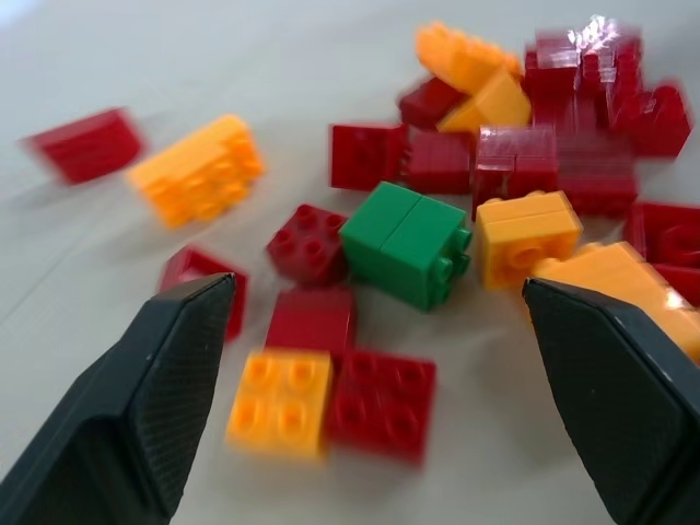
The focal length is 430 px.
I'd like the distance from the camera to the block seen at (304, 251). I'd say 17.2 cm.
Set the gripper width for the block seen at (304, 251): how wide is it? Something like 3.1 cm.
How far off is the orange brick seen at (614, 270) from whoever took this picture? Roughly 13.1 cm.
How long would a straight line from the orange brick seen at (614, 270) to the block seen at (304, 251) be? It's about 10.7 cm.
